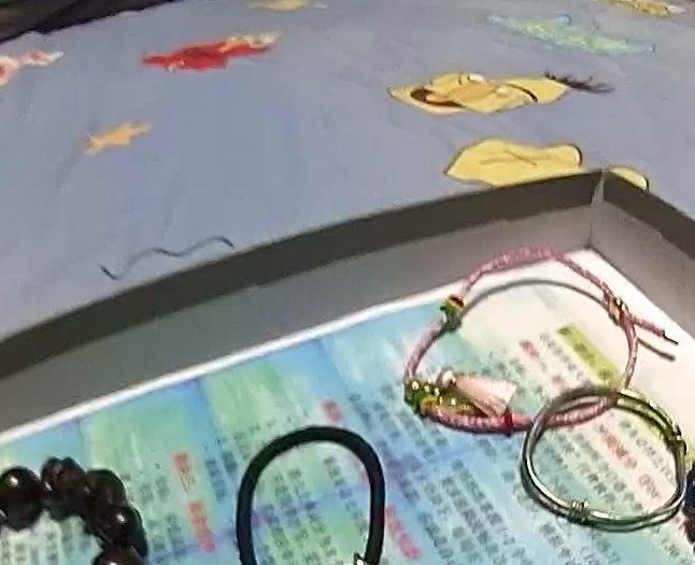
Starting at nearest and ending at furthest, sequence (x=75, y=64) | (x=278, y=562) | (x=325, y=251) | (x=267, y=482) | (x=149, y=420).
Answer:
(x=278, y=562), (x=267, y=482), (x=149, y=420), (x=325, y=251), (x=75, y=64)

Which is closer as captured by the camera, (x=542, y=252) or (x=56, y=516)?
(x=56, y=516)

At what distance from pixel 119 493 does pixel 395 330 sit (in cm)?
10.0

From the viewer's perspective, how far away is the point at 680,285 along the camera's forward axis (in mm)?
206

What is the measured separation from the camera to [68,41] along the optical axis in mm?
748

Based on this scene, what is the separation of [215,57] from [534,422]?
19.53 inches

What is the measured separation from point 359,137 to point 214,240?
0.423ft

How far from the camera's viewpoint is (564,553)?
0.141 metres

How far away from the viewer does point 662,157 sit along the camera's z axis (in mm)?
339

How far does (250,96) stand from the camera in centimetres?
45.8

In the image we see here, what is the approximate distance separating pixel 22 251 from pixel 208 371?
0.157m

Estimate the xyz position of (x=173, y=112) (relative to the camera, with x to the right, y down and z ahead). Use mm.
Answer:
(-122, -123, 447)

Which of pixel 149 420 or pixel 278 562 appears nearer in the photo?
pixel 278 562

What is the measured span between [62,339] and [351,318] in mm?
93

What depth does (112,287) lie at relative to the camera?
0.257 metres

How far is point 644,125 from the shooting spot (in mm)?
385

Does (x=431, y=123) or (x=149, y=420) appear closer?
(x=149, y=420)

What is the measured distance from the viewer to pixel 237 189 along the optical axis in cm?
32.2

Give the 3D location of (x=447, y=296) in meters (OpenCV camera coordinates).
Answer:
(0.034, 0.004, 0.225)

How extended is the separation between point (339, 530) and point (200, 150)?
10.95 inches

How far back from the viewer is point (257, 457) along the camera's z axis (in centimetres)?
17.2

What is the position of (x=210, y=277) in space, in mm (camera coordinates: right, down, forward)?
(-42, -3, 200)

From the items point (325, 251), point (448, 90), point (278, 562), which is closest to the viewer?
point (278, 562)
